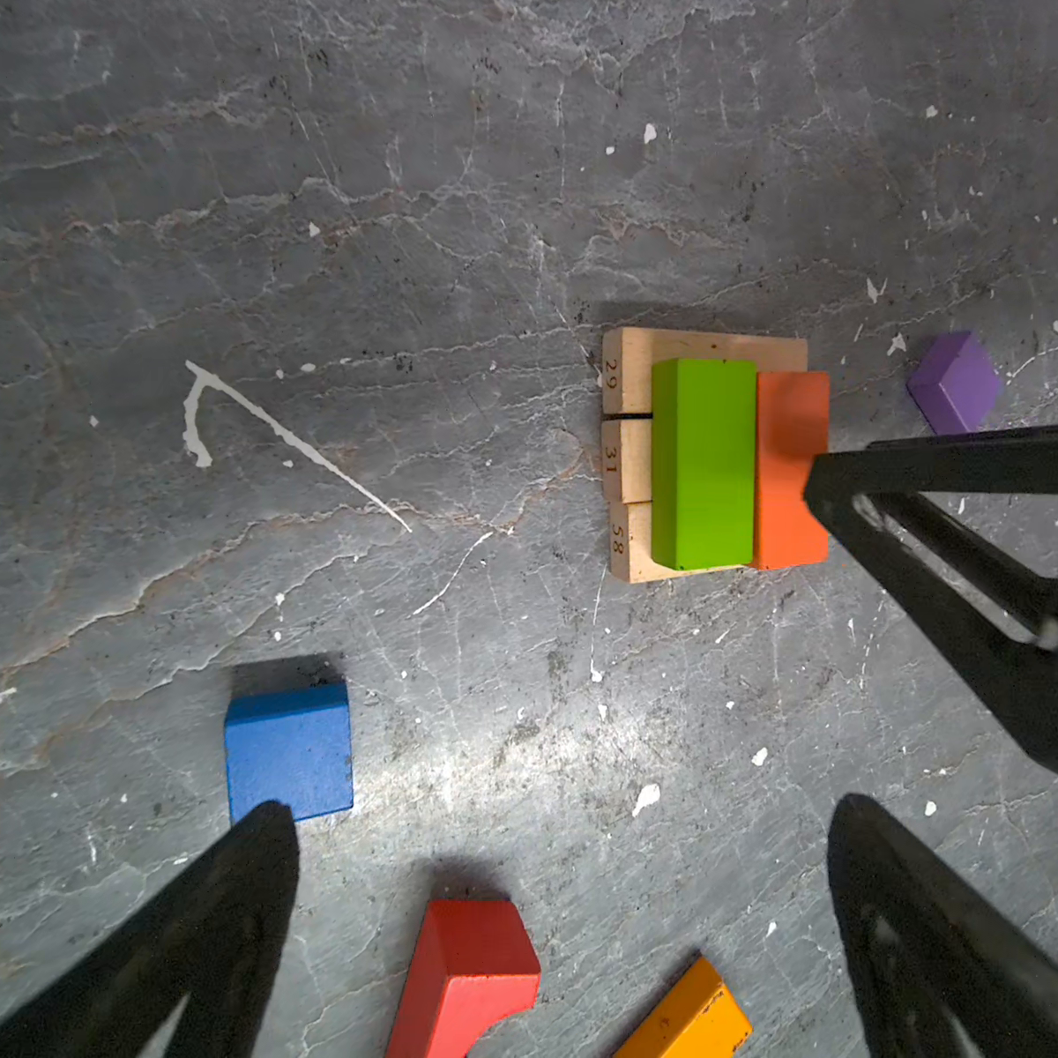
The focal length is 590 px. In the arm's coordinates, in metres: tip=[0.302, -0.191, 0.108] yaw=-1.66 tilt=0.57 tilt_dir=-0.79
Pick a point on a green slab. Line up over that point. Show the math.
Green slab: pixel (704, 391)
Spot straight below the gripper: (440, 663)
Offset right in the picture ≈ 0.073 m
Offset up in the picture ≈ 0.078 m
Picture right, in the arm's axes = (cos(yaw), sin(yaw)) = (cos(-1.66), sin(-1.66)) = (-0.089, -0.996)
Picture up, in the arm's axes = (-sin(yaw), cos(yaw)) = (0.996, -0.089)
Move = offset right × picture right + offset up × picture up = 0.073 × (-0.089, -0.996) + 0.078 × (0.996, -0.089) = (0.071, -0.080) m
Goal = tip + move = (0.302, -0.191) + (0.071, -0.080) = (0.373, -0.271) m
Distance to move = √(0.071² + (-0.080)²) = 0.107 m
Lined up already (within 0.02 m)? 0.107 ≥ 0.02, so no
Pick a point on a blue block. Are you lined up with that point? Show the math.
Blue block: pixel (287, 733)
Spot straight below the gripper: (440, 663)
Offset right in the picture ≈ -0.042 m
Offset up in the picture ≈ -0.009 m
Picture right, in the arm's axes = (cos(yaw), sin(yaw)) = (cos(-1.66), sin(-1.66)) = (-0.089, -0.996)
Picture up, in the arm's axes = (-sin(yaw), cos(yaw)) = (0.996, -0.089)
Move = offset right × picture right + offset up × picture up = -0.042 × (-0.089, -0.996) + (-0.009) × (0.996, -0.089) = (-0.005, 0.043) m
Goal = tip + move = (0.302, -0.191) + (-0.005, 0.043) = (0.297, -0.148) m
Distance to move = √((-0.005)² + 0.043²) = 0.043 m
Lined up (within 0.02 m)? 0.043 ≥ 0.02, so no
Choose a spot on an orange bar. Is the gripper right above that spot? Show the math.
Orange bar: pixel (793, 394)
Spot straight below the gripper: (440, 663)
Offset right in the picture ≈ 0.107 m
Offset up in the picture ≈ 0.079 m
Picture right, in the arm's axes = (cos(yaw), sin(yaw)) = (cos(-1.66), sin(-1.66)) = (-0.089, -0.996)
Picture up, in the arm's axes = (-sin(yaw), cos(yaw)) = (0.996, -0.089)
Move = offset right × picture right + offset up × picture up = 0.107 × (-0.089, -0.996) + 0.079 × (0.996, -0.089) = (0.069, -0.114) m
Goal = tip + move = (0.302, -0.191) + (0.069, -0.114) = (0.371, -0.305) m
Distance to move = √(0.069² + (-0.114)²) = 0.133 m
Lined up (within 0.02 m)? 0.133 ≥ 0.02, so no
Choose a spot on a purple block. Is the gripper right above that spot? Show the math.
Purple block: pixel (957, 383)
Spot straight below the gripper: (440, 663)
Offset right in the picture ≈ 0.207 m
Offset up in the picture ≈ 0.089 m
Picture right, in the arm's axes = (cos(yaw), sin(yaw)) = (cos(-1.66), sin(-1.66)) = (-0.089, -0.996)
Picture up, in the arm's axes = (-sin(yaw), cos(yaw)) = (0.996, -0.089)
Move = offset right × picture right + offset up × picture up = 0.207 × (-0.089, -0.996) + 0.089 × (0.996, -0.089) = (0.070, -0.214) m
Goal = tip + move = (0.302, -0.191) + (0.070, -0.214) = (0.372, -0.405) m
Distance to move = √(0.070² + (-0.214)²) = 0.225 m
Lined up (within 0.02 m)? 0.225 ≥ 0.02, so no
